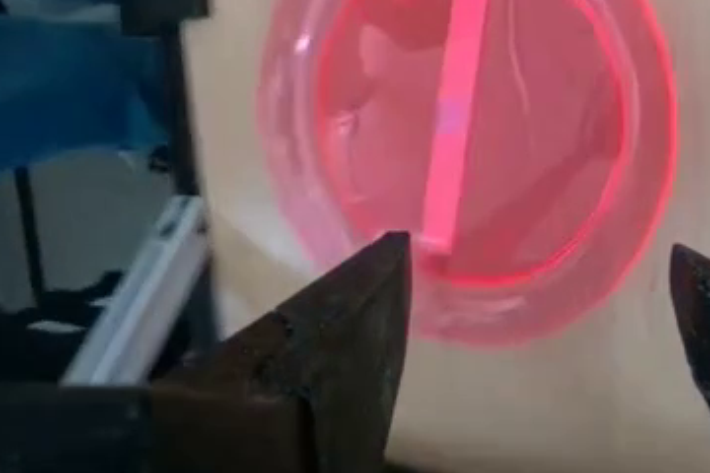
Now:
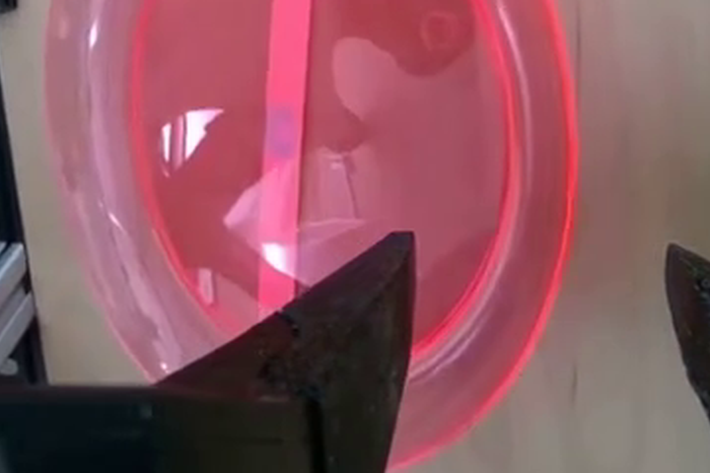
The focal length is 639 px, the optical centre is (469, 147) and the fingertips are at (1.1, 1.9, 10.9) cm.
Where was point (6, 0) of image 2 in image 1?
[203, 10]
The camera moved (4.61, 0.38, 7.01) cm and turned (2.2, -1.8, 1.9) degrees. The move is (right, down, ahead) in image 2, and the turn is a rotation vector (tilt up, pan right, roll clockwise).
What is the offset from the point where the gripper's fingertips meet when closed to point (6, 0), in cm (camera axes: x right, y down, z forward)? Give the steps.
In image 1: (203, 10)
Lens distortion: small
Without the rotation = (203, 10) rotated by (-2.2, 1.8, -1.9) degrees = (224, 45)
Disparity in x = 224 - 6 = 218 px
Pixels from centre = 224 - 469 = -245 px
Depth = (focal length * move right - pixels from centre * move ahead) / disparity = (639 * 4.61 - (-245) * 7.01) / 218 = (2945.79 - (-1717.45)) / 218 = 4663.24 / 218 = 21.4 cm
Right of the camera: about -15.7 cm
Down from the camera: about -5.0 cm
From the fingertips = (right, down, depth) - fingertips = (-15.7, -5.0, 21.4) - (1.1, 1.9, 10.9) = (-16.8, -6.9, 10.5) cm
Would closing now pinch that exact spot? no
